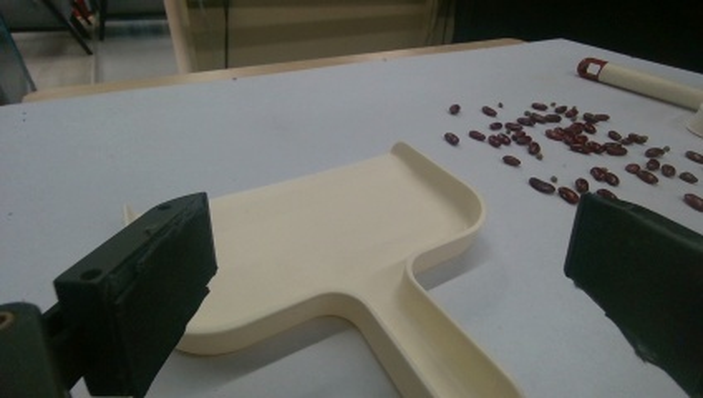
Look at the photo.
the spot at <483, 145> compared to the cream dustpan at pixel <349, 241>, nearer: the cream dustpan at pixel <349, 241>
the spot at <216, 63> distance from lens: 1.49 m
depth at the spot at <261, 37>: 1.51 m
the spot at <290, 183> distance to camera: 0.23 m
